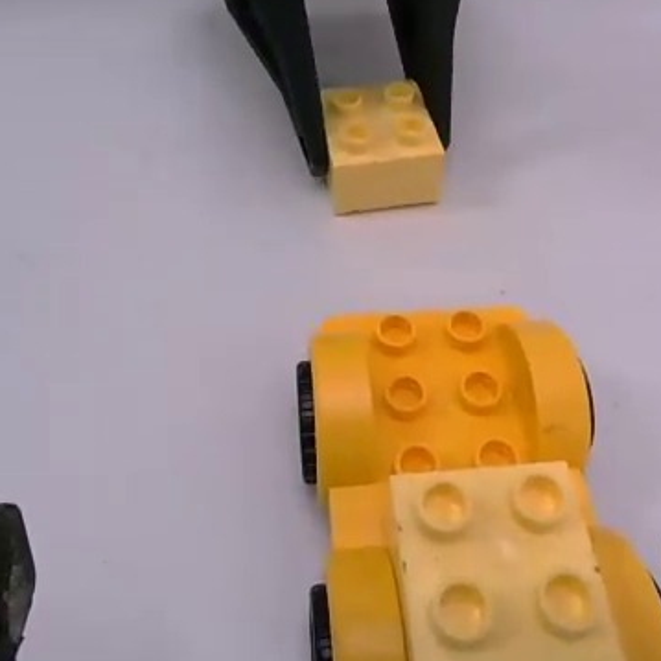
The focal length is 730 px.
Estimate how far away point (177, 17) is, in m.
0.281
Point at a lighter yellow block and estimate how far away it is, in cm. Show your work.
Position in the image: (505, 608)
Edge pixels: (403, 602), (603, 585)
Apparent size = sqrt((603 - 403)^2 + (602 - 585)^2) = 201 px
Physical size ≈ 3.1 cm
Depth = focal length * physical size / apparent size = 730 * 3.1 / 201 = 11.3 cm
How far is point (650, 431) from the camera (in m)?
0.172
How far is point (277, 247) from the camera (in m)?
0.207
